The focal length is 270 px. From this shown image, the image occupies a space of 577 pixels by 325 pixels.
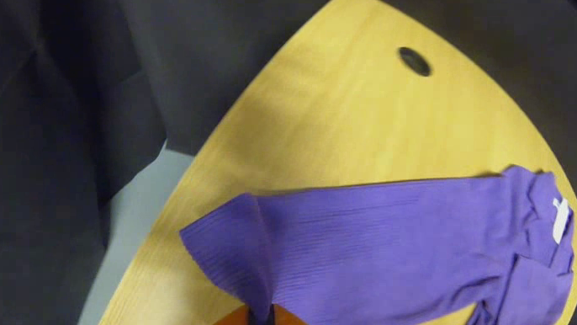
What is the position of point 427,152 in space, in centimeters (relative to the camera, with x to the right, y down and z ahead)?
(13.9, -1.6, 24.4)

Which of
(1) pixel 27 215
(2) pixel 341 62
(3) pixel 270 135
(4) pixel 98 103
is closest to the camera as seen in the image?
(3) pixel 270 135

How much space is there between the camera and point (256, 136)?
0.209 metres

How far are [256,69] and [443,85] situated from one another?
0.469m

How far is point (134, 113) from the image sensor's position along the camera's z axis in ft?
2.195

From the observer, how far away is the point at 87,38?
1.275 feet

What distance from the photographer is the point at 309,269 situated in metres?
0.174

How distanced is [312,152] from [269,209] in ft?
0.207

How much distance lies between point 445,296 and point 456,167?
147 millimetres

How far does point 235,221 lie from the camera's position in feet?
0.558

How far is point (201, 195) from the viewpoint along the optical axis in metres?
0.185

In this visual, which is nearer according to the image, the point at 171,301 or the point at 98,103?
the point at 171,301

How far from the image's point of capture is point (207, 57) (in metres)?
0.579

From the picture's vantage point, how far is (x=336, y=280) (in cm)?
17.6

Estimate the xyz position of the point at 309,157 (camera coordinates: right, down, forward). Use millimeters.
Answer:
(17, -5, 213)

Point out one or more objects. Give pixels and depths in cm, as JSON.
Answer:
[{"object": "sleeve", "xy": [359, 254], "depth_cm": 18.9}, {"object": "table", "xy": [334, 114], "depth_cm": 23.0}]

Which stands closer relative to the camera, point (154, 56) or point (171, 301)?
point (171, 301)

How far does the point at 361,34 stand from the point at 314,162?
0.203 m
